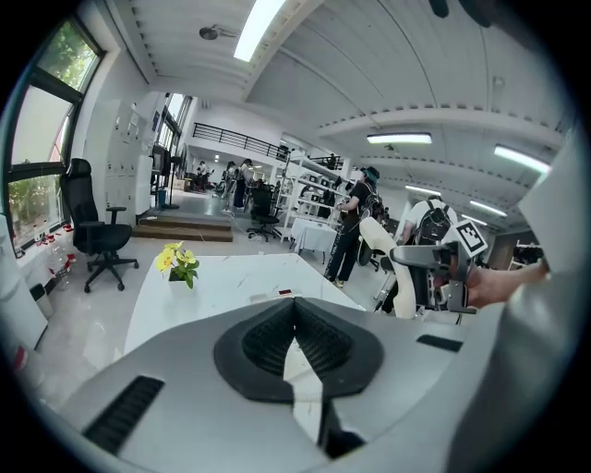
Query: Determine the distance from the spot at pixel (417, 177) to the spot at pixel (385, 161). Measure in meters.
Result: 1.447 m.
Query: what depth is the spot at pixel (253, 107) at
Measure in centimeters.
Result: 221.9 cm.
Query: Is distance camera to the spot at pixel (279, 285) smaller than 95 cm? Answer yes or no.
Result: Yes.
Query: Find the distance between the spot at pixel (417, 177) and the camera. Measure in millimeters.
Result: 3561 mm.
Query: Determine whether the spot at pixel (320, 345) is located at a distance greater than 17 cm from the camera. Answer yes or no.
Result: No.
